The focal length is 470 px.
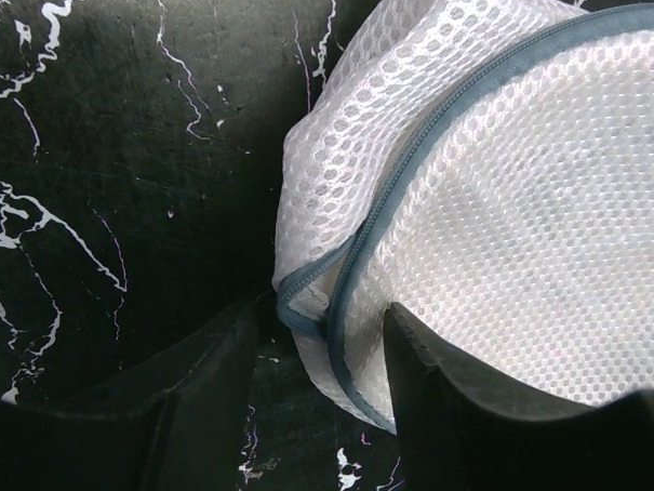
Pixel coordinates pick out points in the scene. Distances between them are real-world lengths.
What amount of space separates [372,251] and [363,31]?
0.180 ft

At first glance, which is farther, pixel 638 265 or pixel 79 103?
pixel 638 265

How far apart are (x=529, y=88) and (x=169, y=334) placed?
124 millimetres

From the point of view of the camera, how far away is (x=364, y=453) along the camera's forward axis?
0.678 feet

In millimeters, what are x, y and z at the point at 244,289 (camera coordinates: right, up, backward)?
(-27, -14, -153)

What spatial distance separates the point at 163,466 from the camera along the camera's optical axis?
0.214ft

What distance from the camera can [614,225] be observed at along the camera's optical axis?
15.6cm

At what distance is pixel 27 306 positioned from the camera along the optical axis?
127 millimetres

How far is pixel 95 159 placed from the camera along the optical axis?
0.397ft

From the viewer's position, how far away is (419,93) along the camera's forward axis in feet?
0.351

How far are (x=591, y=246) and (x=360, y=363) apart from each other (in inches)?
3.55

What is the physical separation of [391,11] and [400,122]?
0.083ft

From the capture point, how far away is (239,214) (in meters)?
0.142

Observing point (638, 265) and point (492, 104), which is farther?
point (638, 265)

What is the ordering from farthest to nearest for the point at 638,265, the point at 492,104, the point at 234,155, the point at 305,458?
the point at 305,458 → the point at 638,265 → the point at 234,155 → the point at 492,104

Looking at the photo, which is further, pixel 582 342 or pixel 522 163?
pixel 582 342

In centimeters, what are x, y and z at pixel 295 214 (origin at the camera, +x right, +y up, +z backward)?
(-0.8, 0.7, -11.4)

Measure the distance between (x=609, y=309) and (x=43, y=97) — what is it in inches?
7.63

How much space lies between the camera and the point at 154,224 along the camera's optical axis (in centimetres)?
13.3

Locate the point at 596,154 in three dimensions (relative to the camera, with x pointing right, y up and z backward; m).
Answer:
(0.080, 0.027, -0.138)

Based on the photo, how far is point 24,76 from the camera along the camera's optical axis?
10.9cm

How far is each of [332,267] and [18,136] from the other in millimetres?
84

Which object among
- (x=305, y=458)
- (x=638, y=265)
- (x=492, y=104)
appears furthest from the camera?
(x=305, y=458)
